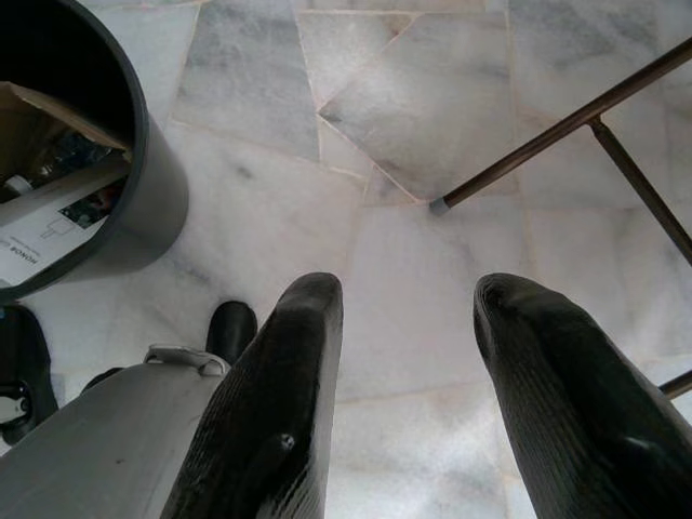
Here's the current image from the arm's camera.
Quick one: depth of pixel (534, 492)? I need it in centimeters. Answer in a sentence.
Measured from the camera, pixel (534, 492) is 7.3 cm away.

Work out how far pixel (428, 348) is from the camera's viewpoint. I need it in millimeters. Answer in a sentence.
The distance between the lens and pixel (428, 348) is 694 mm.

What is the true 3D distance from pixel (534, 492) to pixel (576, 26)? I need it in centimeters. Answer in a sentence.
The actual distance between pixel (534, 492) and pixel (576, 26) is close to 86.5 cm.

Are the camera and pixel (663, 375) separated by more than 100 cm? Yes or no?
No.

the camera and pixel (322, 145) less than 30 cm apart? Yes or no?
No.

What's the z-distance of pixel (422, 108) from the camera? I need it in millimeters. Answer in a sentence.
The estimated depth of pixel (422, 108) from the camera is 706 mm.

